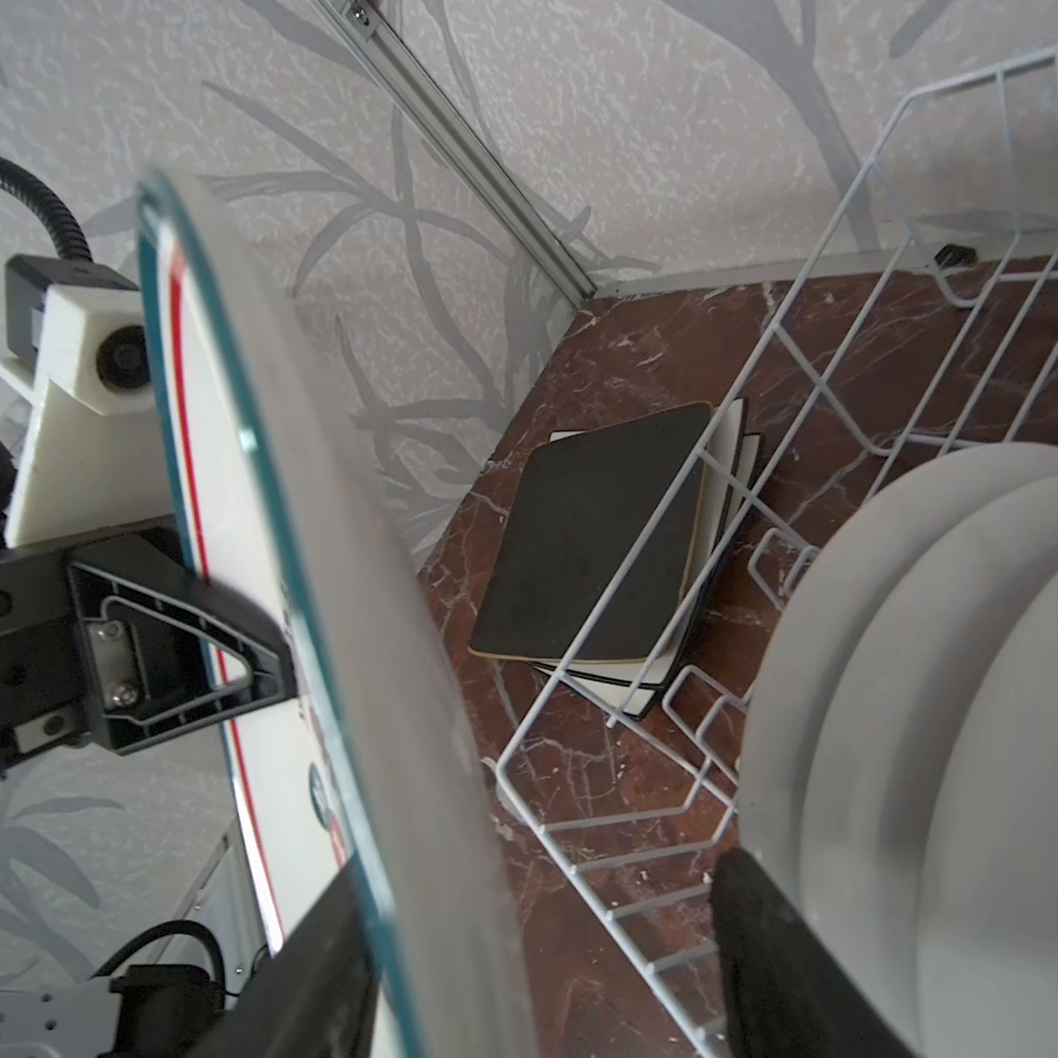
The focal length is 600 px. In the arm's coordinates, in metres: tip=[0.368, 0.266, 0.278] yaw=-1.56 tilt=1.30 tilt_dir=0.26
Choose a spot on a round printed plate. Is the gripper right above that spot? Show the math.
Round printed plate: pixel (290, 538)
Where the gripper would land: (962, 1017)
Error right in the image ≈ 0.020 m, ignoring height (the point only appears left of the landing spot because of the viewpoint)
Error up in the image ≈ 0.014 m
Image right, in the arm's axes = (cos(yaw), sin(yaw)) = (cos(-1.56), sin(-1.56)) = (0.011, -1.000)
Image up, in the arm's axes = (-sin(yaw), cos(yaw)) = (1.000, 0.011)
Move = error right × image right + error up × image up = 0.020 × (0.011, -1.000) + 0.014 × (1.000, 0.011) = (0.014, -0.020) m
Target = tip + move = (0.368, 0.266) + (0.014, -0.020) = (0.382, 0.246) m
Distance to move = √(0.014² + (-0.020)²) = 0.024 m
Lined up (within 0.02 m)? 0.024 ≥ 0.02, so no
